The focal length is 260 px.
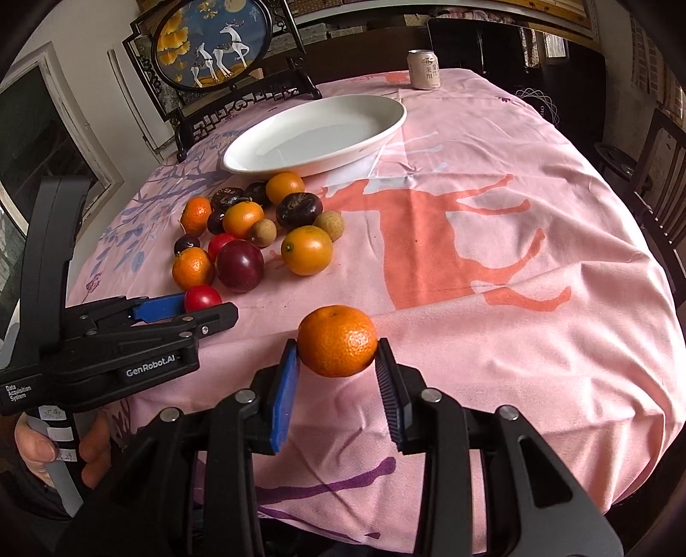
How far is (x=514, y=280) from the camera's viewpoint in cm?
14.7

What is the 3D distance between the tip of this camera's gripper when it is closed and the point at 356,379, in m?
0.02

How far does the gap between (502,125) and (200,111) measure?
2.175 feet

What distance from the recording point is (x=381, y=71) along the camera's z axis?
0.93 meters

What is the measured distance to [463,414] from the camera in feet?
0.21

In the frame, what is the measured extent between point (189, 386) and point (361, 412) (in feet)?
0.36

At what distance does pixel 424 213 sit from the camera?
20.1 centimetres

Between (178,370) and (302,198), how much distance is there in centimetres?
17.1

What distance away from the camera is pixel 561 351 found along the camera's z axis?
0.351 ft

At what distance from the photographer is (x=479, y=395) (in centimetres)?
10.9

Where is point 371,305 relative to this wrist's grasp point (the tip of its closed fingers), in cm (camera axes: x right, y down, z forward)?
(2.0, -2.0, 3.7)

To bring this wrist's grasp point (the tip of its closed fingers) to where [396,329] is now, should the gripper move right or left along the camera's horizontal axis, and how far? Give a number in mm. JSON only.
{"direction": "right", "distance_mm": 29}

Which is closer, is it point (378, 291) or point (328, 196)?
point (378, 291)

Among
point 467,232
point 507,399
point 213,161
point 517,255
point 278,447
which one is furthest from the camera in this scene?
point 213,161

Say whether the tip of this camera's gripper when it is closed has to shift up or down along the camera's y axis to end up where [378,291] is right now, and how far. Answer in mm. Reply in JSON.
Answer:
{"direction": "up", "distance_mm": 29}

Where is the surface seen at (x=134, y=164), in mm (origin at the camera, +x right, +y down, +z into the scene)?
(-1162, -653, 1052)

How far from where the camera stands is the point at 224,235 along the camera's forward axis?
215mm

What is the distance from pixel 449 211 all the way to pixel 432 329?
0.11 metres

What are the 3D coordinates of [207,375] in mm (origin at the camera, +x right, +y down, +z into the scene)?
(-82, 59, 142)

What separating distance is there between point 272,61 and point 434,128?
1.23 m

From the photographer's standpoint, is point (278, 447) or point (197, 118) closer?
point (278, 447)

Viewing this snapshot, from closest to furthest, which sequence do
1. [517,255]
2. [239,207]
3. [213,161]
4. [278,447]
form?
[278,447], [517,255], [239,207], [213,161]

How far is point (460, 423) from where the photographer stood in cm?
6.1

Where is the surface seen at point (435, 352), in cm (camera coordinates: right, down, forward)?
(5.2, 3.9, 13.1)

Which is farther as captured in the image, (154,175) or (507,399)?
(154,175)

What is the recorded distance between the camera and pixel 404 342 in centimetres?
13.7
